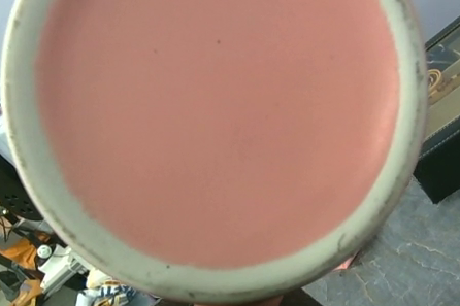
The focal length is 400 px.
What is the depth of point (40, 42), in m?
0.063
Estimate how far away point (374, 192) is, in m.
0.064
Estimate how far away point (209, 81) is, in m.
0.063
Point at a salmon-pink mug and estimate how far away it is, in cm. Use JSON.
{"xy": [216, 107], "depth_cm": 6.3}
